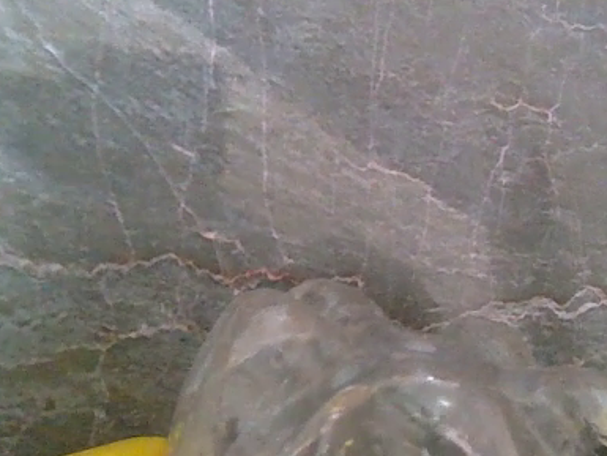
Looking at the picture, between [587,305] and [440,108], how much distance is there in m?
0.05

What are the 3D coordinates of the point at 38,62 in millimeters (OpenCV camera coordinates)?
(-35, -22, 86)

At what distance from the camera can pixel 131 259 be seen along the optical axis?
94 millimetres

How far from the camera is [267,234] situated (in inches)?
3.87

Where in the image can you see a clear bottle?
(387, 393)

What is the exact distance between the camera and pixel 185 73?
3.60 inches

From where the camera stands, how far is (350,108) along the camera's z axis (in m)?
0.10

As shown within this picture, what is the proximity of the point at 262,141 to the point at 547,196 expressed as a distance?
0.05 meters

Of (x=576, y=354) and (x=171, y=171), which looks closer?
(x=171, y=171)

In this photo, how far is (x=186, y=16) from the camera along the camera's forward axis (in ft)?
0.30

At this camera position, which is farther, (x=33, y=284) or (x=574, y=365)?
(x=574, y=365)

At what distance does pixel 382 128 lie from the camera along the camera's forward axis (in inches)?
3.95

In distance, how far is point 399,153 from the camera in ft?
0.33

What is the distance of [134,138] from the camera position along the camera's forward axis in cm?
9.1

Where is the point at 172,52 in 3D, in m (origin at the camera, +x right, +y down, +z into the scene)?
(-0.019, -0.025, 0.090)

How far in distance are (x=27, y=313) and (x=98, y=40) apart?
0.04 m
